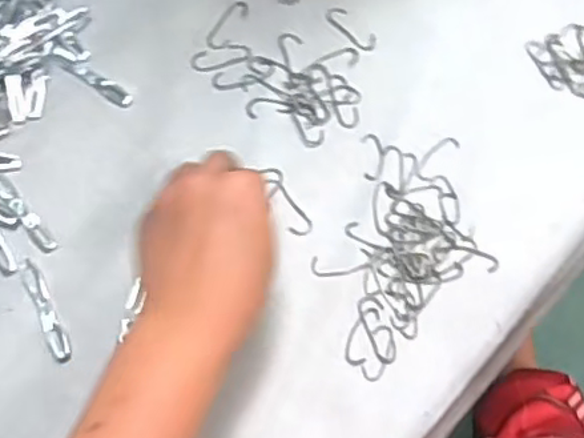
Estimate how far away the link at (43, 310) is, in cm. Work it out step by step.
Edge pixels: (25, 260), (66, 362)
Actual size ~ 6.6 cm
Size in pixels = sqrt((66 - 25)**2 + (362 - 260)**2) = 110 px
Focal length ~ 750 px
Depth = focal length * actual size / size in pixels = 750 * 6.6 / 110 = 45.0 cm
